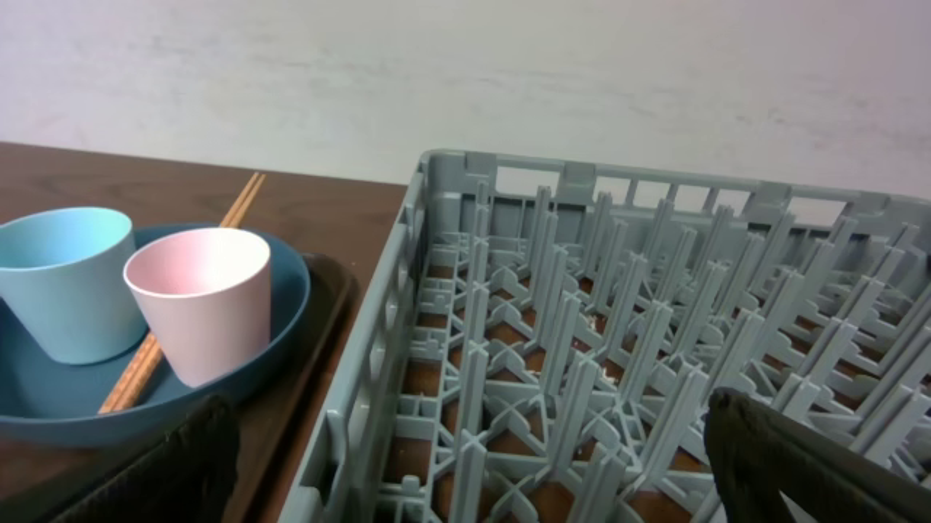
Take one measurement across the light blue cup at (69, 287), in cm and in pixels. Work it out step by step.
Real size ≈ 10.2 cm
Edges: (59, 209), (79, 363)
Apparent size = √((79 − 59)² + (363 − 209)²) = 155 px
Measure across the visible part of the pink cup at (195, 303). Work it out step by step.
Real size ≈ 7.2 cm
Edges: (151, 327), (270, 265)
Apparent size = √((270 − 151)² + (327 − 265)²) = 134 px
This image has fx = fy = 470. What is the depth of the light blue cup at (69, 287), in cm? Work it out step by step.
Distance = focal length × real size ÷ apparent size = 470 × 10.2 ÷ 155 = 30.9 cm
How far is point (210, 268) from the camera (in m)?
0.307
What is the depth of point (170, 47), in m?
0.559
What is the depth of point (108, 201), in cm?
51.6
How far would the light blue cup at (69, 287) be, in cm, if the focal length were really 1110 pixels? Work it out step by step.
Distance = focal length × real size ÷ apparent size = 1110 × 10.2 ÷ 155 = 73.0 cm
